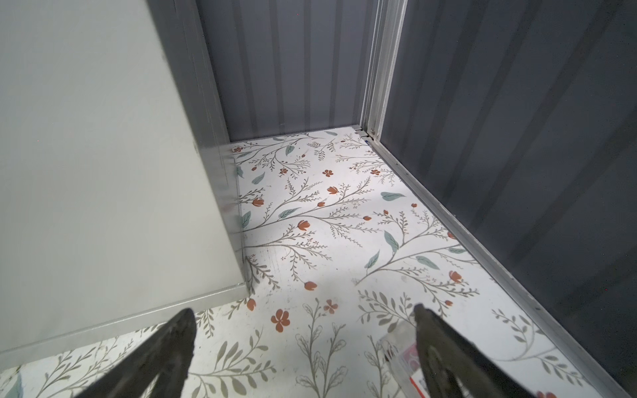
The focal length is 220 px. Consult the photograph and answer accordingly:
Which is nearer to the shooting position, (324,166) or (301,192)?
(301,192)

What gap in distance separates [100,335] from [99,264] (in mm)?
87

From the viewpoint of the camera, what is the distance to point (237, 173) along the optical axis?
0.36m

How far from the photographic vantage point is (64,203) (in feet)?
0.37

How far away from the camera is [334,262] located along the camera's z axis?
23.7cm

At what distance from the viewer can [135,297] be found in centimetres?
16.9

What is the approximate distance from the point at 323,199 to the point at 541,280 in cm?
25.0

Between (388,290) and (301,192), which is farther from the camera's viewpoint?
(301,192)

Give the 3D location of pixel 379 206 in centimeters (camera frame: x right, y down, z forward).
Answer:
(9.5, 1.5, 29.6)

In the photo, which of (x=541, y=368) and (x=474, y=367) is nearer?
(x=474, y=367)

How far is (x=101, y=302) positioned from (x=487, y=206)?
1.319ft

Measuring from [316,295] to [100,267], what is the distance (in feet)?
0.54

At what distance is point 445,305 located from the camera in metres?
0.20

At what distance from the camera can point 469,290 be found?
21.2 centimetres

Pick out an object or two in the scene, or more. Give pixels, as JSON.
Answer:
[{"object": "clear packet", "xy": [400, 347]}]

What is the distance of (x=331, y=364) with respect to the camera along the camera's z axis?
0.565ft

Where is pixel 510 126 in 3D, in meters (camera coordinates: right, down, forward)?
(0.224, -0.069, 0.245)

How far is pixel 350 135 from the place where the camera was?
0.45 metres
